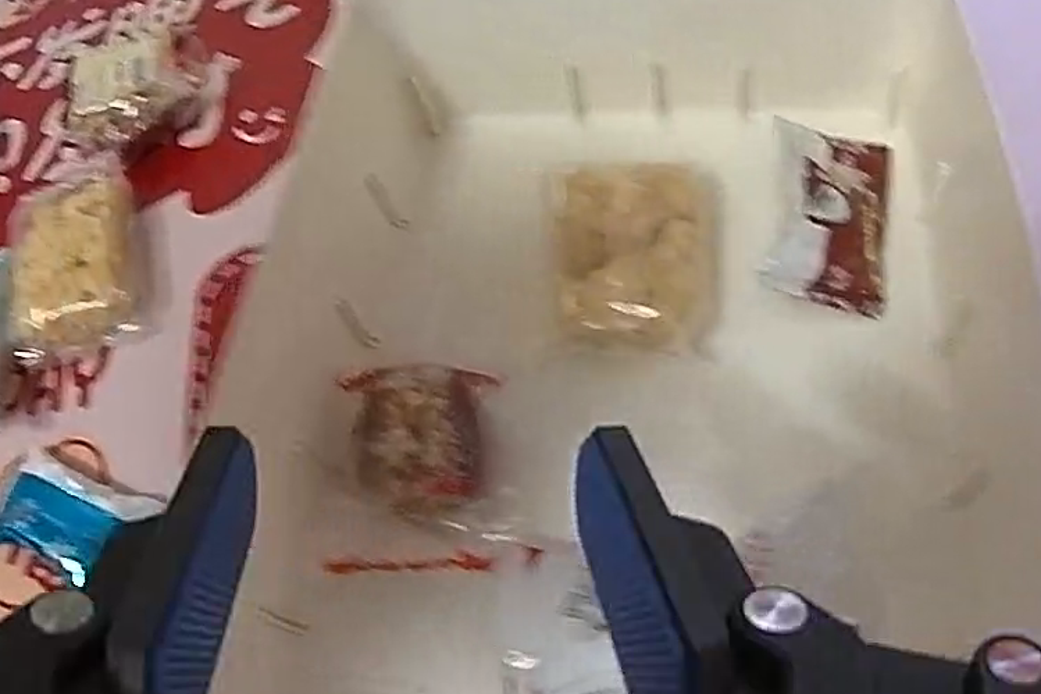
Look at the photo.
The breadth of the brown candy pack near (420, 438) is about 1.8 inches.
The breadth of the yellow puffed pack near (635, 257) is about 2.5 inches.
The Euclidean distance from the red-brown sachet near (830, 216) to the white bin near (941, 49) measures 3.1 inches.
